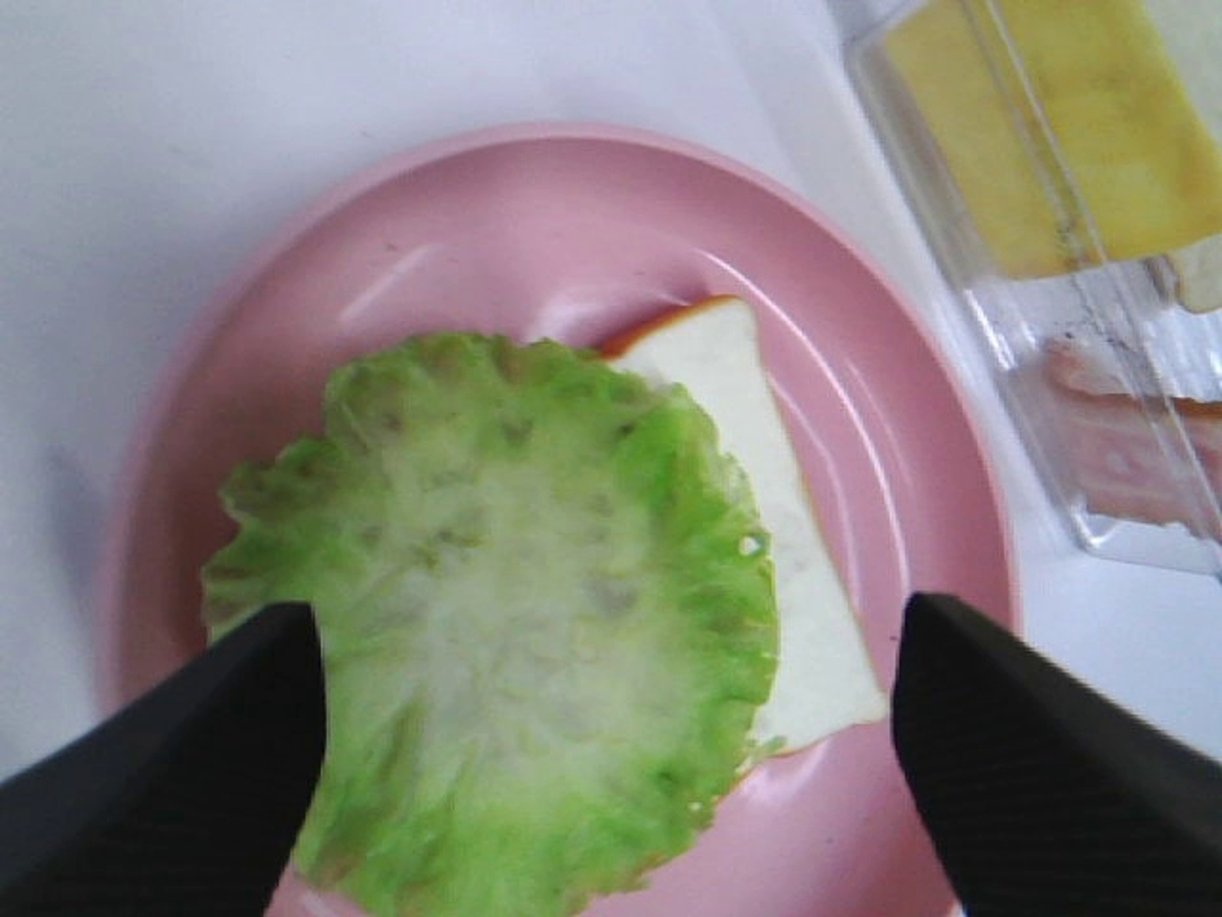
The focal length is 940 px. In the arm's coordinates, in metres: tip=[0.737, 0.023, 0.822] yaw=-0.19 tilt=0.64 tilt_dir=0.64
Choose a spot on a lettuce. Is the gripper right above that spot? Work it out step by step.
Lettuce: pixel (508, 650)
Going straight down, the gripper lands at: (447, 611)
Offset right in the image ≈ 0.013 m
Offset up in the image ≈ -0.009 m
Image right, in the arm's axes = (cos(yaw), sin(yaw)) = (cos(-0.19), sin(-0.19)) = (0.982, -0.189)
Image up, in the arm's axes = (-sin(yaw), cos(yaw)) = (0.189, 0.982)
Move = offset right × image right + offset up × image up = 0.013 × (0.982, -0.189) + (-0.009) × (0.189, 0.982) = (0.011, -0.011) m
Goal = tip + move = (0.737, 0.023) + (0.011, -0.011) = (0.748, 0.012) m
Distance to move = √(0.011² + (-0.011)²) = 0.016 m
Lined up (within 0.02 m)? 0.016 < 0.02, so yes
